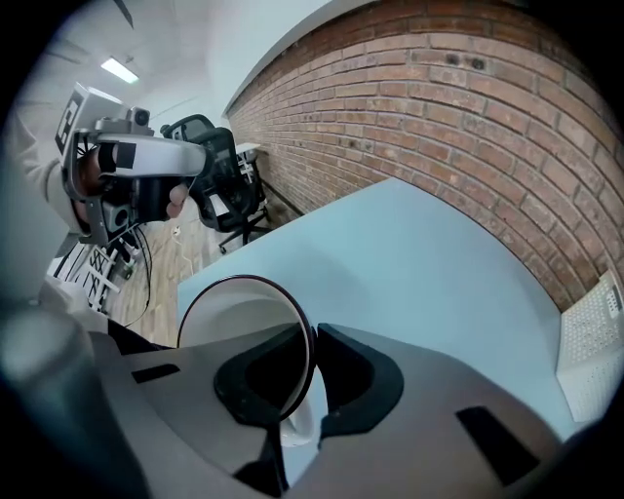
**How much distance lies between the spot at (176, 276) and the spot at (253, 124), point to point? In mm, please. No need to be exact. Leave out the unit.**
2042

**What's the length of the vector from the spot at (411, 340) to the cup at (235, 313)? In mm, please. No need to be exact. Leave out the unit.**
256

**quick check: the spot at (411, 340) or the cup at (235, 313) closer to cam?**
cup at (235, 313)

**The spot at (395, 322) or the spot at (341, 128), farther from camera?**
spot at (341, 128)

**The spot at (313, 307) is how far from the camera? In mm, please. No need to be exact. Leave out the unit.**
246

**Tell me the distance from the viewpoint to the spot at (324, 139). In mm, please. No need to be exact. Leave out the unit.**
719

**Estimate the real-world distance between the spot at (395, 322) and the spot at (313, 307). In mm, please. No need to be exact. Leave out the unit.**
141

